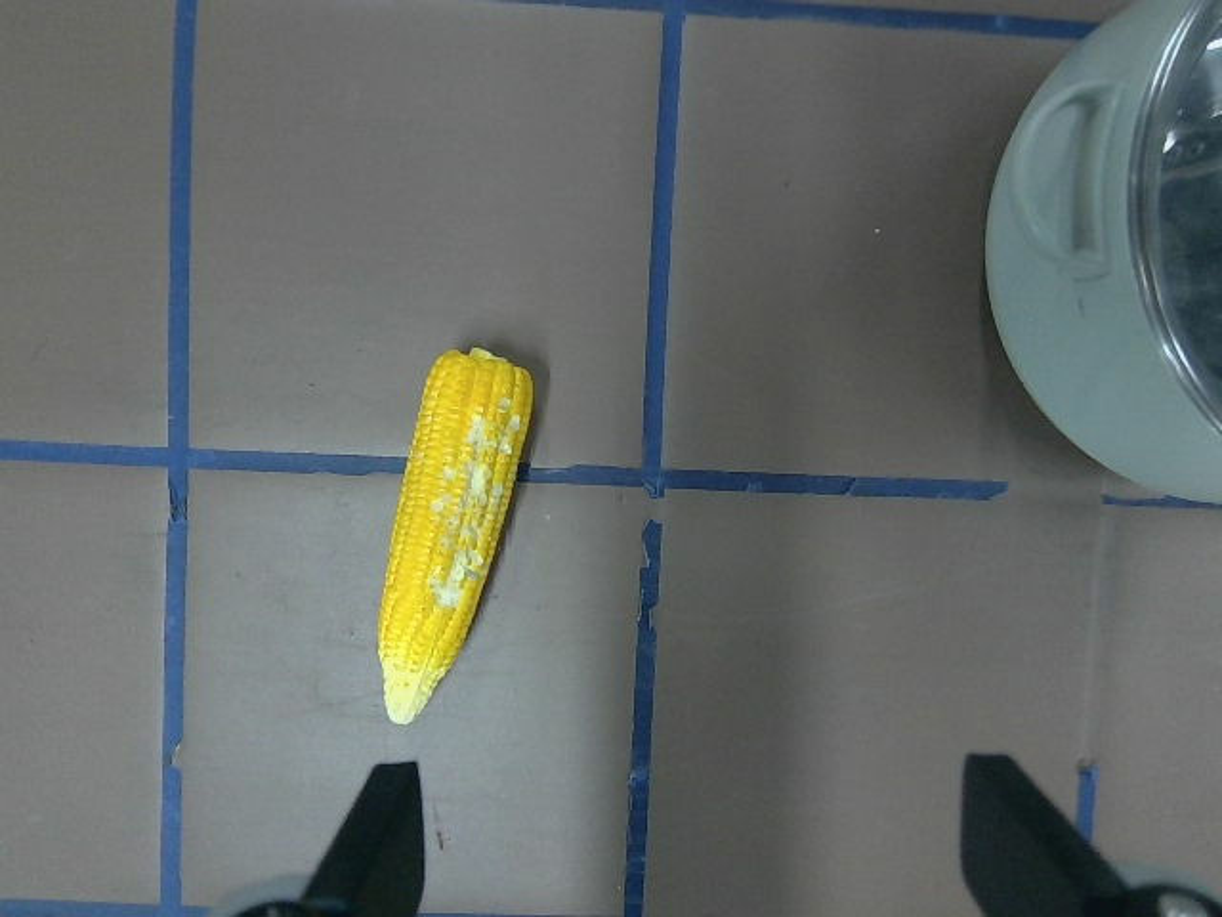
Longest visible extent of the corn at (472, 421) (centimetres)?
19.1 centimeters
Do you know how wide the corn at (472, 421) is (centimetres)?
5.1 centimeters
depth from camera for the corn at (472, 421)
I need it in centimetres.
42.4 centimeters
